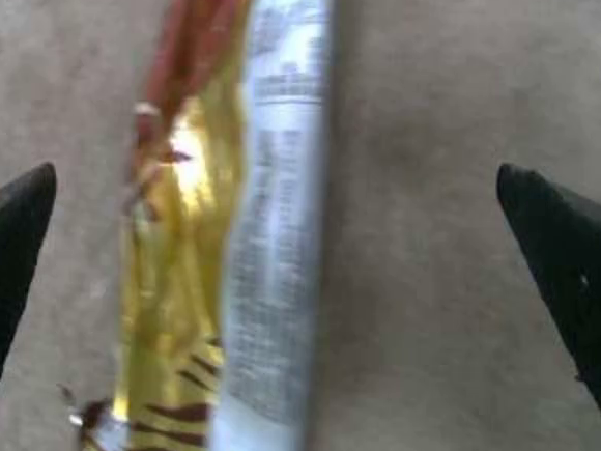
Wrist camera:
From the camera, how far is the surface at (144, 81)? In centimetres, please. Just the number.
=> 17.3
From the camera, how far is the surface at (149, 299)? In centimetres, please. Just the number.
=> 15.8
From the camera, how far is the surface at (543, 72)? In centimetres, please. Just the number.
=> 18.7
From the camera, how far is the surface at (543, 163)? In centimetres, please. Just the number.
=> 18.5
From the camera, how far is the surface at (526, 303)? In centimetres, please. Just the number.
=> 18.3
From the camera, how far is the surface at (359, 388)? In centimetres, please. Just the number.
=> 17.7
